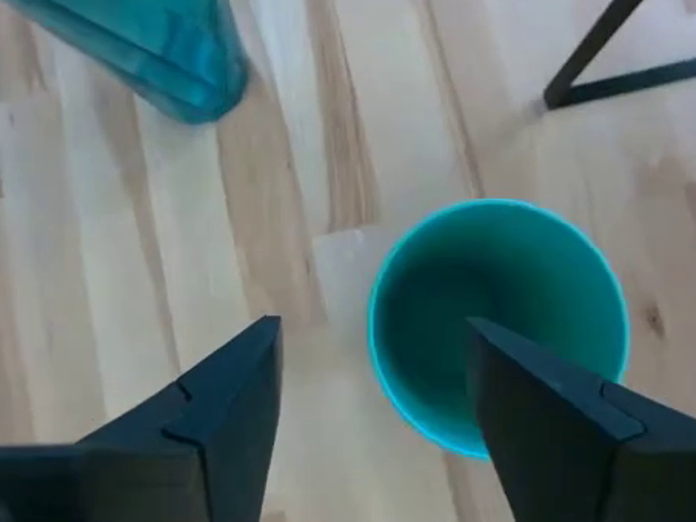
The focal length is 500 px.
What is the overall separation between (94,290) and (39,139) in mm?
101

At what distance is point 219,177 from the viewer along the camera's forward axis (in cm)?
29.1

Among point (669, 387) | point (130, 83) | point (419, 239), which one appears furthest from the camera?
point (669, 387)

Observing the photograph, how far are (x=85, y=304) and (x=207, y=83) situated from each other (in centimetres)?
14.4

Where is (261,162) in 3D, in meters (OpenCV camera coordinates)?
(-0.051, -0.058, 0.291)

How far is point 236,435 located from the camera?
72 mm

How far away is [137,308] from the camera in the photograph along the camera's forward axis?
28.5 centimetres

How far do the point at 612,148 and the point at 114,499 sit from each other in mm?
306

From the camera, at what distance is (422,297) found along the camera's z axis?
0.881ft

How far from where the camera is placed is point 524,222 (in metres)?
0.163

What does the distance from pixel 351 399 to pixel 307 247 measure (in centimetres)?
8.8

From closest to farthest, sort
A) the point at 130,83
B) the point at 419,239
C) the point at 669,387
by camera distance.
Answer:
the point at 419,239, the point at 130,83, the point at 669,387

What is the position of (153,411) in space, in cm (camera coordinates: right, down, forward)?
(-2.6, 2.0, 6.6)

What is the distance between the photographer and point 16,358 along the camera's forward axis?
11.23 inches

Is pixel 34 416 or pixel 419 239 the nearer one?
pixel 419 239

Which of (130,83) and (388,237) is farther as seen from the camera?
(388,237)

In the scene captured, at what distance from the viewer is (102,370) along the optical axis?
28.2cm

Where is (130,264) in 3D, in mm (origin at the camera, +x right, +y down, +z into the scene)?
(-127, 2, 288)

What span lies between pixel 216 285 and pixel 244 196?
54mm

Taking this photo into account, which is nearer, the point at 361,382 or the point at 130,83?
the point at 130,83

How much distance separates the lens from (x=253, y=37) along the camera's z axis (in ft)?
0.986

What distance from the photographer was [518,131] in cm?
28.6

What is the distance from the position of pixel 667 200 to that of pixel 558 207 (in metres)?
0.060
